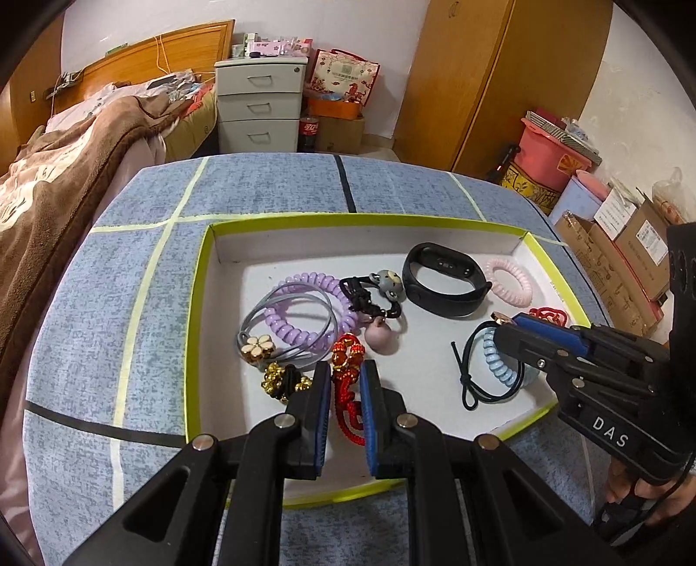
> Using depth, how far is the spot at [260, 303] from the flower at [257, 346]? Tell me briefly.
Roughly 3.0 centimeters.
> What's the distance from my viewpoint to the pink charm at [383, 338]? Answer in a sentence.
It's 14.0 centimeters away.
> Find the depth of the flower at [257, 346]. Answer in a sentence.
That's 12.5 centimeters.
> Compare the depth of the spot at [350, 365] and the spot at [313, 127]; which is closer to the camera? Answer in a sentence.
The spot at [350, 365] is closest.
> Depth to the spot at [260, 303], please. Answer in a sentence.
The spot at [260, 303] sits about 14.6 centimeters away.
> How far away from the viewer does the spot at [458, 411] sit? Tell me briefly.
Approximately 13.3 centimeters.
